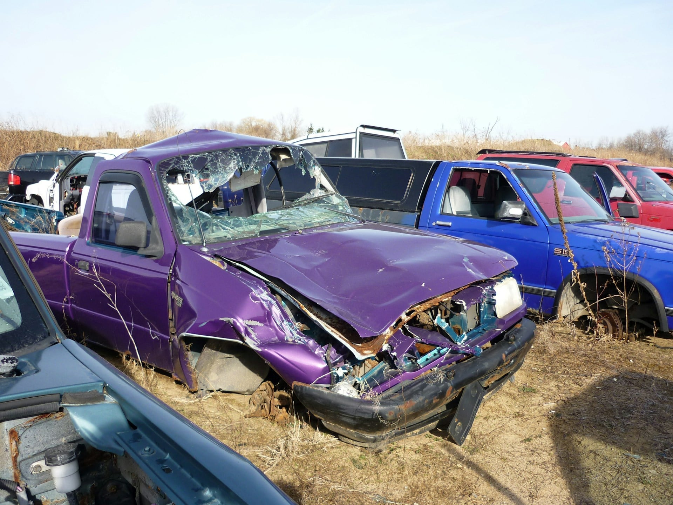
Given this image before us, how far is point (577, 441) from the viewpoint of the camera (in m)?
3.36

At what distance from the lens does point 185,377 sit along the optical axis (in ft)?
11.0

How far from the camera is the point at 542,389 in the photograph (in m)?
4.14

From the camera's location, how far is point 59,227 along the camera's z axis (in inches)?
229

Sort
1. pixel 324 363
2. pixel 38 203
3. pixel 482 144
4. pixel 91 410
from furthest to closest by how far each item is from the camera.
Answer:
pixel 482 144
pixel 38 203
pixel 324 363
pixel 91 410

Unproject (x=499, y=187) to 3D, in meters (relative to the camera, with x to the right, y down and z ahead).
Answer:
(1.95, -0.77, 5.89)

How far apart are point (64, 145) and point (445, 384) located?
89.3ft

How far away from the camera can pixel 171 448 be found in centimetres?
156

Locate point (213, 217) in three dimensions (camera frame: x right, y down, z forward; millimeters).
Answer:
(-917, -258, 3693)

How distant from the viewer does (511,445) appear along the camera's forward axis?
333 centimetres

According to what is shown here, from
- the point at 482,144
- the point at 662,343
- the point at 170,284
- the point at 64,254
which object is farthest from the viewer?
the point at 482,144

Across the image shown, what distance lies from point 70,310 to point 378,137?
8.38 metres

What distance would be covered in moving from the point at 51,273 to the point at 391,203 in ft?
12.1

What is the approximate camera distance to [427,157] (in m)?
24.2

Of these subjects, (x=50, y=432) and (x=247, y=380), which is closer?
(x=50, y=432)

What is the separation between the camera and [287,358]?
9.18 feet

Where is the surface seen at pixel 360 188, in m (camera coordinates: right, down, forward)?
(0.30, -0.82, 6.31)

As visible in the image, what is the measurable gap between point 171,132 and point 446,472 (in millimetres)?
25119

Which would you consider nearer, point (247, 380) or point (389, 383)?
point (389, 383)

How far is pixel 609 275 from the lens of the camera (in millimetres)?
4879

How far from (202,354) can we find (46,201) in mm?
9608

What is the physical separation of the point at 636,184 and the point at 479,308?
21.9ft

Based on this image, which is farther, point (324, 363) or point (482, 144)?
point (482, 144)
